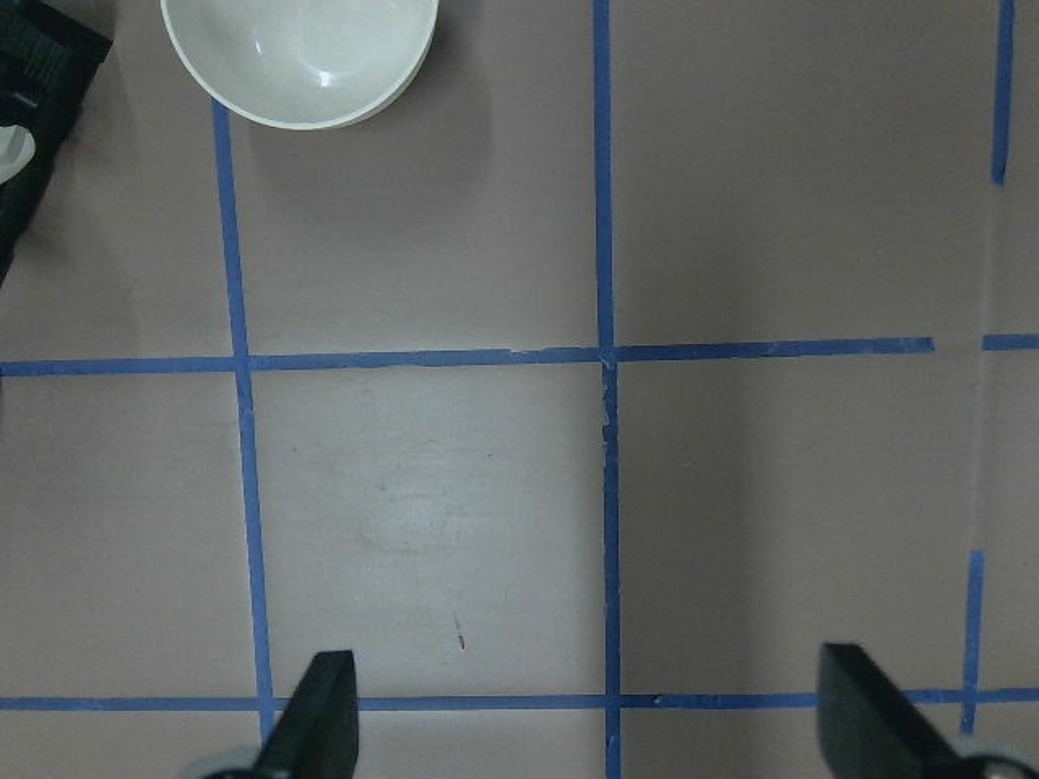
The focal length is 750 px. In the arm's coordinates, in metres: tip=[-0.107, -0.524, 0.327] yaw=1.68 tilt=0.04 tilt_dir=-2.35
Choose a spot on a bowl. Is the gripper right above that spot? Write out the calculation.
Bowl: pixel (289, 64)
Spot straight below the gripper: (558, 436)
Error right in the picture ≈ -0.163 m
Error up in the picture ≈ 0.238 m
Picture right, in the arm's axes = (cos(yaw), sin(yaw)) = (cos(1.68), sin(1.68)) = (-0.109, 0.994)
Picture up, in the arm's axes = (-sin(yaw), cos(yaw)) = (-0.994, -0.109)
Move = error right × picture right + error up × picture up = -0.163 × (-0.109, 0.994) + 0.238 × (-0.994, -0.109) = (-0.219, -0.188) m
Target = tip + move = (-0.107, -0.524) + (-0.219, -0.188) = (-0.326, -0.712) m
Length of the move = √((-0.219)² + (-0.188)²) = 0.289 m
Lined up (within 0.02 m)? 0.289 ≥ 0.02, so no
